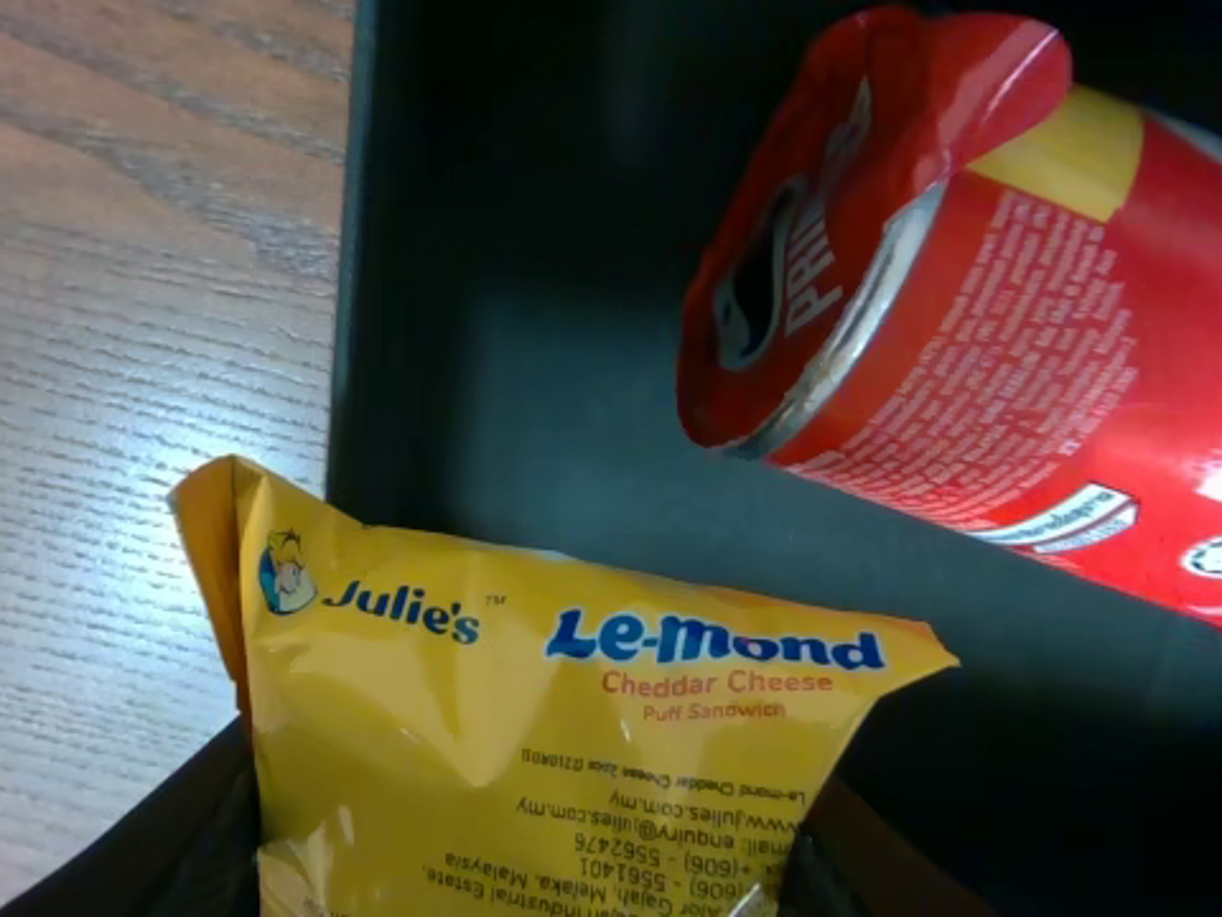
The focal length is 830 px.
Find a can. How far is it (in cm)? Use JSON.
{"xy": [994, 319], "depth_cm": 9.4}
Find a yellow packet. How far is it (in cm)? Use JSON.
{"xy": [553, 727], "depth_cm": 7.1}
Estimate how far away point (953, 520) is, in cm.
11.8
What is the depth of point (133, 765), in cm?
19.8
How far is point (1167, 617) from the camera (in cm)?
18.1
